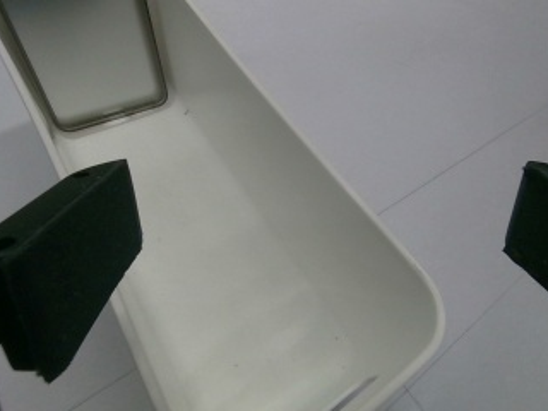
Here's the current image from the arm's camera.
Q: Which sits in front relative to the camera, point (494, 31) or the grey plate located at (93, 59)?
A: grey plate located at (93, 59)
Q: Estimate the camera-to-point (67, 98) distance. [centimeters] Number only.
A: 25.3
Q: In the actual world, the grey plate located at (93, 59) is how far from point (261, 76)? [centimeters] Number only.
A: 13.2
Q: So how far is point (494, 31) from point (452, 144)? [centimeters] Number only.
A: 21.5
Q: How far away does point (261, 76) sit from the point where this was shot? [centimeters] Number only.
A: 32.5
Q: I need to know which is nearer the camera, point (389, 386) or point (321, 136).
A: point (389, 386)
